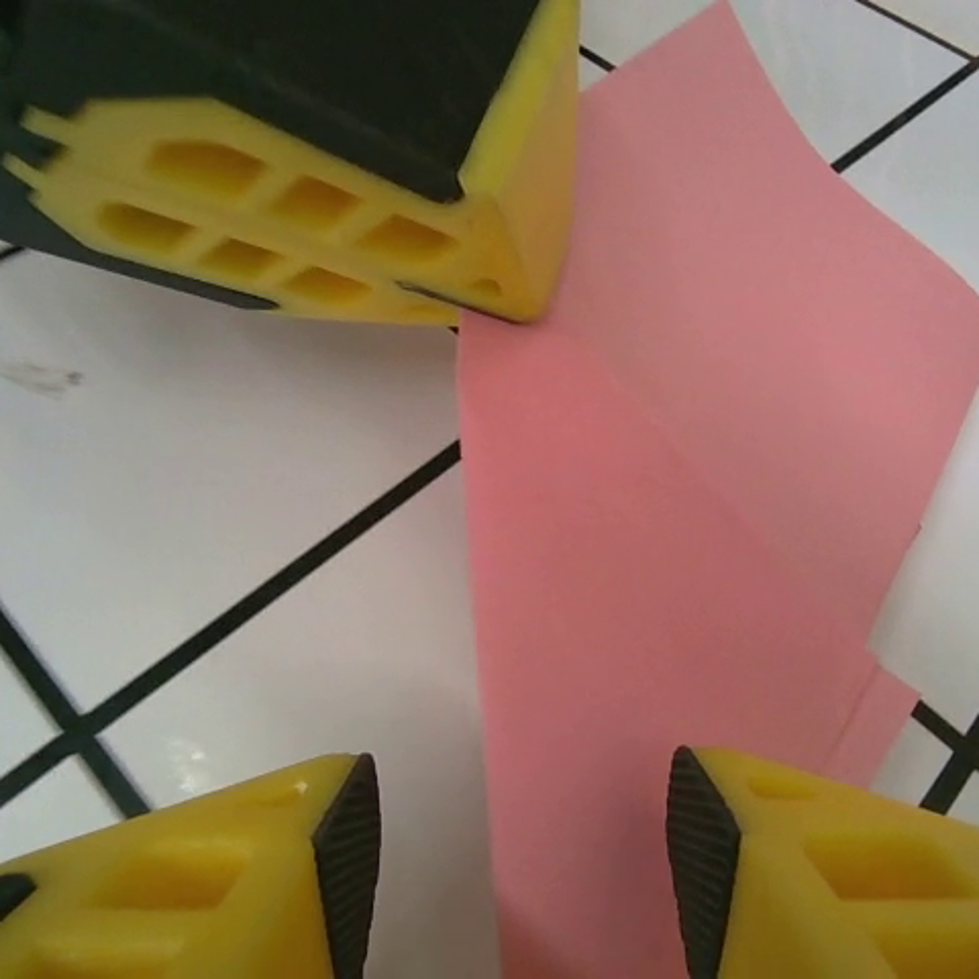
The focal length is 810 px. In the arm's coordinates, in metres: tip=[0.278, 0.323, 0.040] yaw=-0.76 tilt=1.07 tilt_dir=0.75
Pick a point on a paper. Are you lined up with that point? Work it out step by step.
Paper: pixel (706, 449)
Spot straight below the gripper: (506, 845)
Error right in the image: about 0.039 m
Error up in the image: about 0.073 m
Image right, in the arm's axes = (cos(yaw), sin(yaw)) = (cos(-0.76), sin(-0.76)) = (0.725, -0.689)
Image up, in the arm's axes = (-sin(yaw), cos(yaw)) = (0.689, 0.725)
Move = error right * image right + error up * image up = 0.039 * (0.725, -0.689) + 0.073 * (0.689, 0.725) = (0.079, 0.026) m
Target = tip + move = (0.278, 0.323) + (0.079, 0.026) = (0.357, 0.349) m
Distance to move = sqrt(0.079^2 + 0.026^2) = 0.083 m
Lined up (within 0.02 m)? 0.083 >= 0.02, so no
